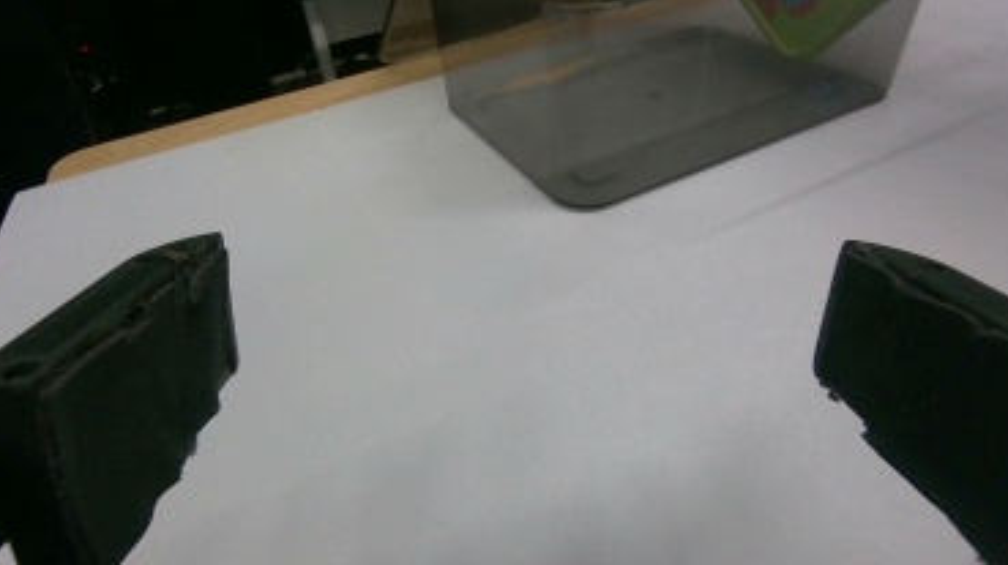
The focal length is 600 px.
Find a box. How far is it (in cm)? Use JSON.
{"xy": [648, 53], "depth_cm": 25.1}
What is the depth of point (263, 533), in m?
0.18
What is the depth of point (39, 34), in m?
1.16
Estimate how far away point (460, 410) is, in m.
0.21
